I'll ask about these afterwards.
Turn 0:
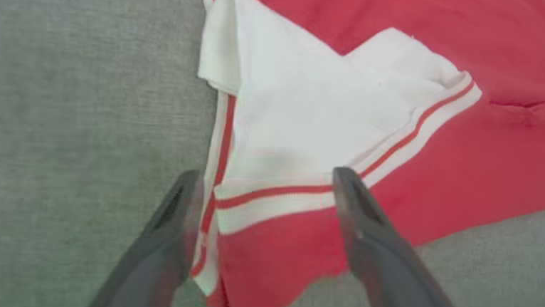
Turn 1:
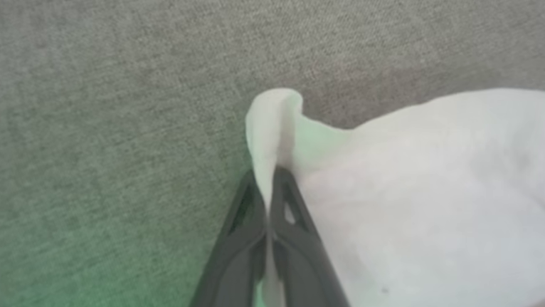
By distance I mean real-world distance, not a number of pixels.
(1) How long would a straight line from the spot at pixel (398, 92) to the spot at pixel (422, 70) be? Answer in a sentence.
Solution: The vector from the spot at pixel (398, 92) to the spot at pixel (422, 70) has a length of 12 mm.
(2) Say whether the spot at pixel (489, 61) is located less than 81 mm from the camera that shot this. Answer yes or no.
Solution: no
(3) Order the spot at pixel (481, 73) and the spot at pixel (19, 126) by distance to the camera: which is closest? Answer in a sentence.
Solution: The nearer to the camera, of the spot at pixel (481, 73) and the spot at pixel (19, 126), is the spot at pixel (19, 126).
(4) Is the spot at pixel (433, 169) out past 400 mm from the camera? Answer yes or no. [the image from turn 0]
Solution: no
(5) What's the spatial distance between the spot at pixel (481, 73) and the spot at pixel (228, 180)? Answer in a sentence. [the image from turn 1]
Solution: The vector from the spot at pixel (481, 73) to the spot at pixel (228, 180) has a length of 93 mm.
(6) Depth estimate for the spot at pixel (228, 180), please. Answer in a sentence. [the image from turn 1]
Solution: The camera sees the spot at pixel (228, 180) at a depth of 101 mm.
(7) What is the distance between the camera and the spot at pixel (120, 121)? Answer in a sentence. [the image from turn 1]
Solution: The distance between the lens and the spot at pixel (120, 121) is 98 mm.
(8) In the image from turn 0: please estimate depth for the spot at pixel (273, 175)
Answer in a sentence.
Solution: Looking through the camera, the spot at pixel (273, 175) is about 149 mm away.
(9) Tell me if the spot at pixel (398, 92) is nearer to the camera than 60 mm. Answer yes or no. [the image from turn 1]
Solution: no
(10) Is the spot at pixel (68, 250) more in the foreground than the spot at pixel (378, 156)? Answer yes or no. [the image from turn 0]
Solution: yes
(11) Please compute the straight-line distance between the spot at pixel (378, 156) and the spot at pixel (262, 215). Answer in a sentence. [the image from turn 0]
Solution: Measured point to point, the spot at pixel (378, 156) and the spot at pixel (262, 215) are 63 mm apart.
